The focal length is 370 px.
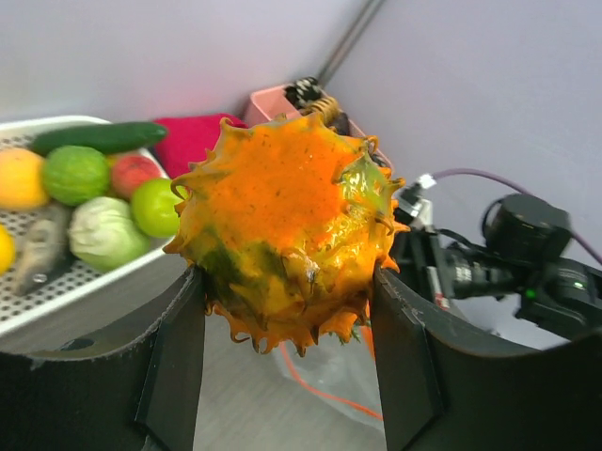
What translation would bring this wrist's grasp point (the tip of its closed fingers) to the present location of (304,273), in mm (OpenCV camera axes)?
(4, -4, -35)

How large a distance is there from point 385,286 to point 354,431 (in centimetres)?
52.8

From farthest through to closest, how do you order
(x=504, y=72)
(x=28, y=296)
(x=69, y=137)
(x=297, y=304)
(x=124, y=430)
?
(x=504, y=72), (x=69, y=137), (x=28, y=296), (x=297, y=304), (x=124, y=430)

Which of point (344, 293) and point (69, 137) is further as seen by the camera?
point (69, 137)

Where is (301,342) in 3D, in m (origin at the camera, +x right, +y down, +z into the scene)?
(0.000, 0.043, 0.139)

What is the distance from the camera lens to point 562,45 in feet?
1.988

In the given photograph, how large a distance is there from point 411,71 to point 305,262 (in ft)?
2.535

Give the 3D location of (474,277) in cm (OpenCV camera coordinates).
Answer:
(18.5, 5.4, 39.3)

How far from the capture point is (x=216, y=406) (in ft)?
1.580

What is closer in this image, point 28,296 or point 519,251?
point 519,251

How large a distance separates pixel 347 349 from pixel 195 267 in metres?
0.548

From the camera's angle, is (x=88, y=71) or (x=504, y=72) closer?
(x=88, y=71)

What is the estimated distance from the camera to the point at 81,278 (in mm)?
476

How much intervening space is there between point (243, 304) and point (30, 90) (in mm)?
485

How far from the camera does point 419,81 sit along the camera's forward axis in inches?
30.24

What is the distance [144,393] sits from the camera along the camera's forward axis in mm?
78

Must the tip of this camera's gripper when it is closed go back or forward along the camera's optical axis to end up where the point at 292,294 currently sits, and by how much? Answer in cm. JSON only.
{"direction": "back", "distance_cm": 2.9}

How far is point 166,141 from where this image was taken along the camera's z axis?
2.043ft

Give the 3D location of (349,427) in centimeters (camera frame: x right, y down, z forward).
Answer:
(7.2, 30.4, 55.8)

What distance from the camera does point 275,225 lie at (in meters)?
0.120

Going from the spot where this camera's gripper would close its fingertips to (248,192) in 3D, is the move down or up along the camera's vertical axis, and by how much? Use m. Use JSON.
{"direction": "up", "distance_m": 0.030}

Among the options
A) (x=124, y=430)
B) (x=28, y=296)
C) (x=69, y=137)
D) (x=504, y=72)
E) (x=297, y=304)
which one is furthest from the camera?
(x=504, y=72)

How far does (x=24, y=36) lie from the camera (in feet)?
1.287

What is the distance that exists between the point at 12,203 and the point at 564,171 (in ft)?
2.831

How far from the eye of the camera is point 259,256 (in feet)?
0.390

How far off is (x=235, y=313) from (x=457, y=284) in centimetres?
32.0

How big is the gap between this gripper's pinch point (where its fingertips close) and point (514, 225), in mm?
299
